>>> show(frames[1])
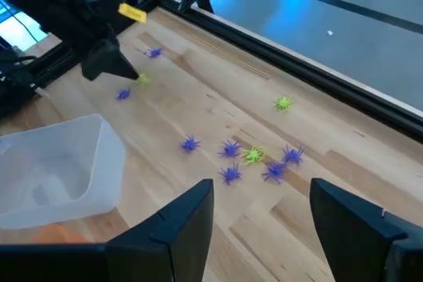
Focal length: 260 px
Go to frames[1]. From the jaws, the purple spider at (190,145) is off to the left as seen in the photo.
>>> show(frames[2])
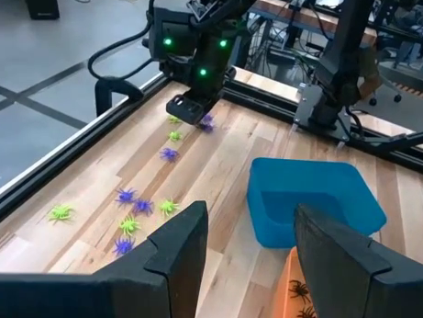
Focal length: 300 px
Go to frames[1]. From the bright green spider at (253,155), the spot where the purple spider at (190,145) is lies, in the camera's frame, 0.09 m to the left, 0.01 m up and 0.03 m forward.
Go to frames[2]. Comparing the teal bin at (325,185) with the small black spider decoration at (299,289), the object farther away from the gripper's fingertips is the teal bin.
